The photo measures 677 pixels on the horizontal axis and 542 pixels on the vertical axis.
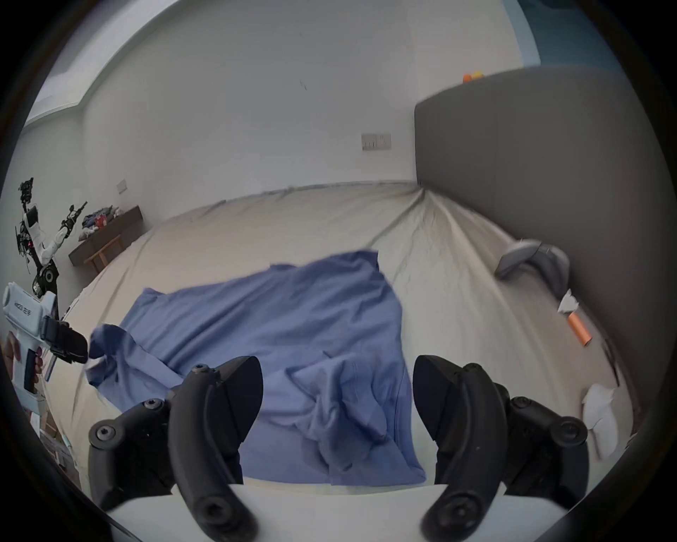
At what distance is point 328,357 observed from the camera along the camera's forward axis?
22.5 centimetres

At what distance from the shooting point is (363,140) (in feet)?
3.351

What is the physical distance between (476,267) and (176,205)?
71.47 inches

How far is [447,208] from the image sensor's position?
25.94 inches

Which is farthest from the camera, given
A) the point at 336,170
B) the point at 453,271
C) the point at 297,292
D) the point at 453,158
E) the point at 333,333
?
the point at 336,170

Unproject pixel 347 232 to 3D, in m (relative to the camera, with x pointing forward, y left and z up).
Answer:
(0.539, -0.025, 0.105)

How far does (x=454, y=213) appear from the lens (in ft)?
2.014

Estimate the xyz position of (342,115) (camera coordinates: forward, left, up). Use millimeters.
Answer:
(930, -24, 902)

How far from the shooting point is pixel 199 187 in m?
1.116

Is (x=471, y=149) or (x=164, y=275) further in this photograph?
(x=471, y=149)

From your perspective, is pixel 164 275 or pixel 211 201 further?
pixel 211 201

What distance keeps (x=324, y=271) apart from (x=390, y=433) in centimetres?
25.2

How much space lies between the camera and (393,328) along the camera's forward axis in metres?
0.238

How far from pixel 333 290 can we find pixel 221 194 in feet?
4.269

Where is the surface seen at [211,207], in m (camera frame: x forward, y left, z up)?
(1.093, 0.827, 0.414)

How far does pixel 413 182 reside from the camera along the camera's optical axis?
1.111 metres

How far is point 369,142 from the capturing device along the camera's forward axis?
102.6 cm

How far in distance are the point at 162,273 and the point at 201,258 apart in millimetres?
156

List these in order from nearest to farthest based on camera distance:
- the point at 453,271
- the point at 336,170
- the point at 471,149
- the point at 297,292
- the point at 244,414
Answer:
the point at 244,414
the point at 297,292
the point at 453,271
the point at 471,149
the point at 336,170

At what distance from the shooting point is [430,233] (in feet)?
1.632

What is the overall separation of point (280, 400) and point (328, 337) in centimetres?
9.9

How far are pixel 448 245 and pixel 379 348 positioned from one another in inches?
13.57
